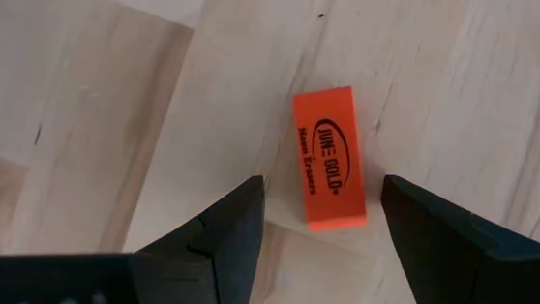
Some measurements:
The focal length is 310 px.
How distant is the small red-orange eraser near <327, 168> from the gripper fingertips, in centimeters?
1.5cm
